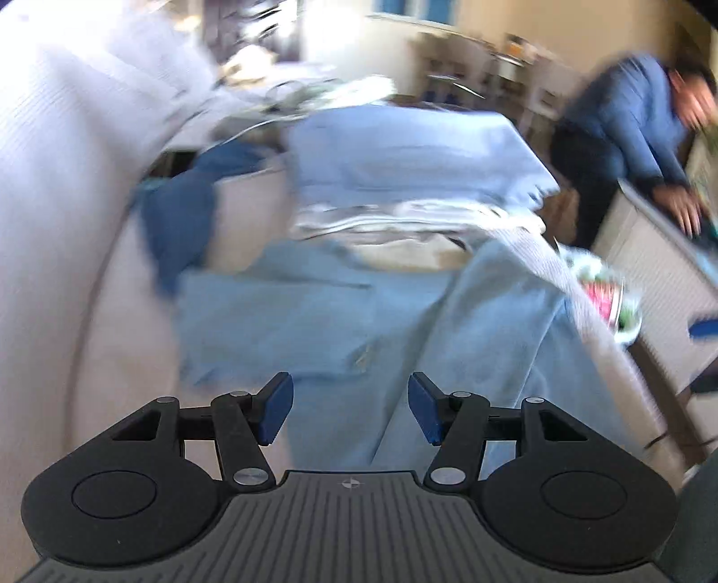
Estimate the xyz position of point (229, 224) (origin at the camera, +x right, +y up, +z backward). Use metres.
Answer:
(-0.135, 0.085, -0.358)

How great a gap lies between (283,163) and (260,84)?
3.226ft

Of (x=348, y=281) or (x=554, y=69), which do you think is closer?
(x=348, y=281)

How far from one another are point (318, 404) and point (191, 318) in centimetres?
12.5

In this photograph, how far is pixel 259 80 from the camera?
1.23 m

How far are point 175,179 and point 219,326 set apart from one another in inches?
8.46

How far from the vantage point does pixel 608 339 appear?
284mm

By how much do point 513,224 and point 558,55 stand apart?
124.43 inches

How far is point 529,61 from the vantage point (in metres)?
1.81

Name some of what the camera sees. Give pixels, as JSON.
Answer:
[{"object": "sofa", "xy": [59, 224]}]

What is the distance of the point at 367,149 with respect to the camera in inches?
13.67

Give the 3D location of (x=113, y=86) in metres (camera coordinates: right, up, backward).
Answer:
(-0.374, 0.340, -0.356)

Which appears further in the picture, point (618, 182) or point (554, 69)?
point (554, 69)

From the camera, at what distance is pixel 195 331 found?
0.811 ft

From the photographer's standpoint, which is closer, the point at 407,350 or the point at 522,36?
the point at 407,350

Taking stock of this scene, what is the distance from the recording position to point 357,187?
33.6 centimetres

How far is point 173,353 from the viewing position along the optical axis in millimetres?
233

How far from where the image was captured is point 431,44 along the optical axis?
7.293 ft
